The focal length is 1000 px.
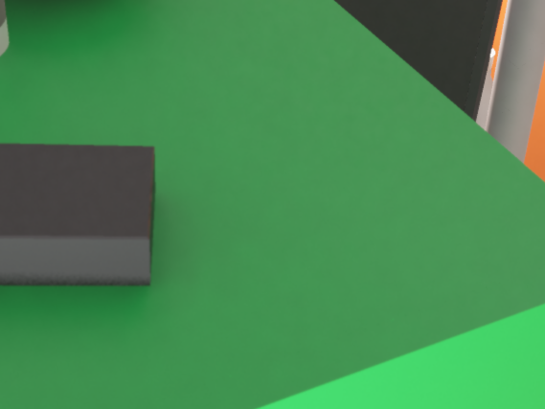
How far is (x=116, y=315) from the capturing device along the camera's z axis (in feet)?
1.248

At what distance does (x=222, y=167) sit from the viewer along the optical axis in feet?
1.512

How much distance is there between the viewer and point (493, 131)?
2.911 feet

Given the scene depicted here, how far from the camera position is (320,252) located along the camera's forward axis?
41.7cm

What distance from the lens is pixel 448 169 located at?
47.1 cm

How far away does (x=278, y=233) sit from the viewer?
1.395ft

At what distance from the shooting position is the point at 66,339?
36.9cm

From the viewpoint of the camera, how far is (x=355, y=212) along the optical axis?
0.440m

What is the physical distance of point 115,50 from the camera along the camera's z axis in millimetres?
539
